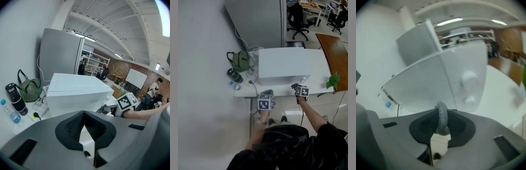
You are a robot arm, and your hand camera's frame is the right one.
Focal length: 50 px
The distance separating point (409, 95) and the grey cloth at pixel (442, 119) is roughly 17.6 centimeters.
Taking depth into account, point (403, 99) and point (439, 89) are 21.8 centimeters apart.
From where the picture was taken, the grey cloth at pixel (442, 119) is about 8.8 centimeters away.
Of point (439, 89) and point (431, 71), the one with the larger depth is point (439, 89).
Point (409, 95) lies at roughly 19.4 centimeters from the camera.
